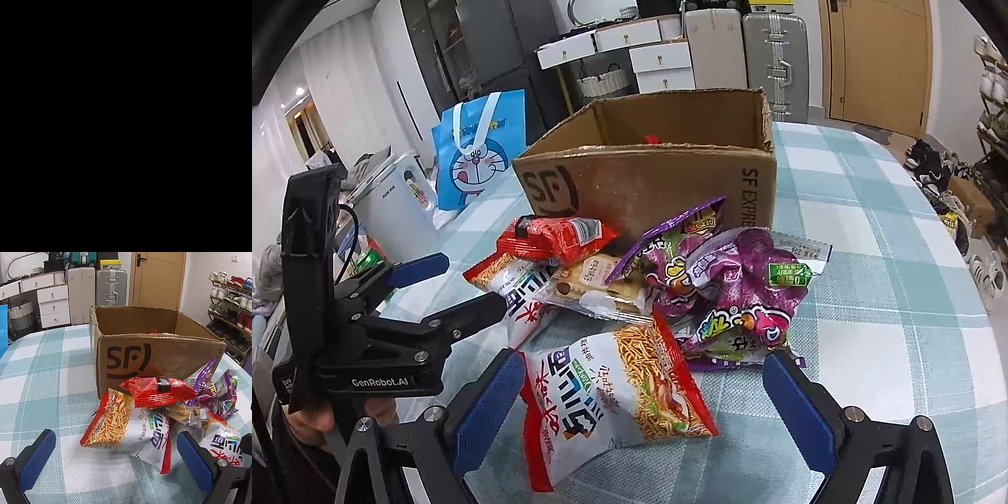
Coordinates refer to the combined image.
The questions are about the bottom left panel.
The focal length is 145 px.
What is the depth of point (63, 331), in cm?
60.9
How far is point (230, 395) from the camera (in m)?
0.241
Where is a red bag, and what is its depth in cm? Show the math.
Location: (155, 392)
Endpoints: (158, 376), (158, 407)
Size in the image = 407 − 376 = 31 px
Real size ≈ 4.2 cm
Distance = focal length × real size / size in the image = 145 × 4.2 / 31 = 19.6 cm
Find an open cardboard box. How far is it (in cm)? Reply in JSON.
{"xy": [158, 359], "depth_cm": 24.0}
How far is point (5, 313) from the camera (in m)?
0.448
